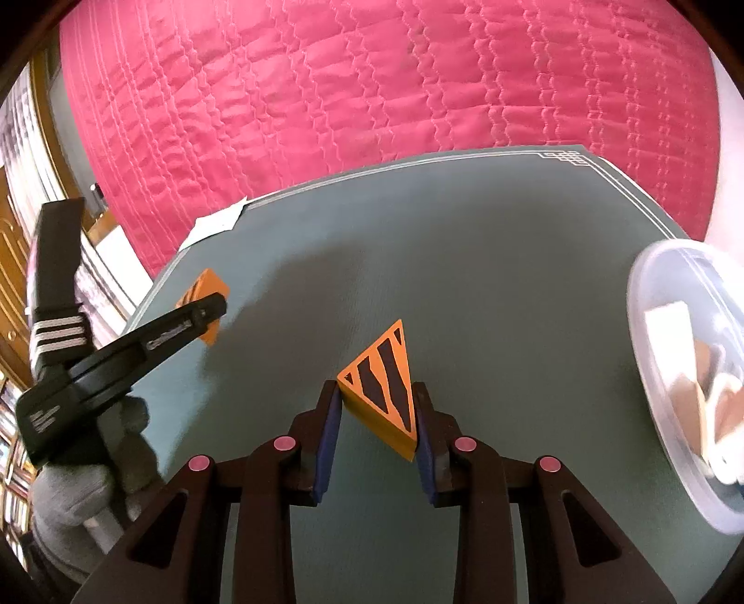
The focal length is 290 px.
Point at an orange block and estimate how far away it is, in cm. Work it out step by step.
Pixel: (375, 384)
Edge pixels: (343, 399), (411, 389)
Apparent size = √((411 − 343)² + (399 − 389)²) = 69 px
Real size ≈ 2.7 cm
Distance = focal length × real size ÷ apparent size = 290 × 2.7 ÷ 69 = 11.3 cm
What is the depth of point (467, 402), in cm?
14.5
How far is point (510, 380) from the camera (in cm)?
14.5
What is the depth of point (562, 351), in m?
0.146
